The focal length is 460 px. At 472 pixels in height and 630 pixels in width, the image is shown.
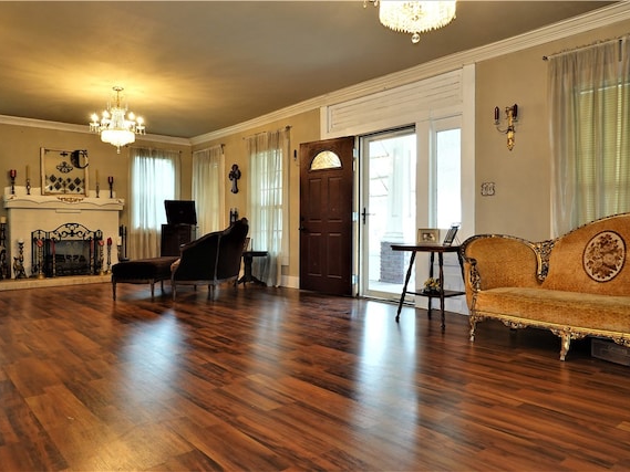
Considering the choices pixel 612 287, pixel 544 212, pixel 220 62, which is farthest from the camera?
pixel 220 62

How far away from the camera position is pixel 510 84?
14.8 feet

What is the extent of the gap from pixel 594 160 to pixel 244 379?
3.35 metres

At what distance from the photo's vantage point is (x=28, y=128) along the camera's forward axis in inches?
307

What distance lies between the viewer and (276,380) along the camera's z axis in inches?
105

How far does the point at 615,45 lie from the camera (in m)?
3.79

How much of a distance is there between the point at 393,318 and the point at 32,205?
634 cm

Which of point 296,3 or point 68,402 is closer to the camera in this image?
point 68,402

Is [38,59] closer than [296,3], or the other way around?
[296,3]

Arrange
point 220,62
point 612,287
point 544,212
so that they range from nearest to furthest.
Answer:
point 612,287 → point 544,212 → point 220,62

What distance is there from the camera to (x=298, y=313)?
4.89 meters

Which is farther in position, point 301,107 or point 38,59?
point 301,107

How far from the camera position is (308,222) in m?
6.71

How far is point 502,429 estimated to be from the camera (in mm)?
2021

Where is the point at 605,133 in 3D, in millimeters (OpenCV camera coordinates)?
(2397, -851, 3817)

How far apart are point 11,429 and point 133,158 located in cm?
744

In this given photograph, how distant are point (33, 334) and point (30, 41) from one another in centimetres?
282

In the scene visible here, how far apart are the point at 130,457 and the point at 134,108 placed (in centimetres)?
629

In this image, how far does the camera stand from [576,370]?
9.54ft

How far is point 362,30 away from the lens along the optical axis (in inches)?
168

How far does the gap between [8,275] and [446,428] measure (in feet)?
25.3

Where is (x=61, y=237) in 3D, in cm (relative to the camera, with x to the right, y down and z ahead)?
(-437, 2, 791)

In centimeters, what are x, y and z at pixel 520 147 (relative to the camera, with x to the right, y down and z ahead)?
(198, -85, 443)
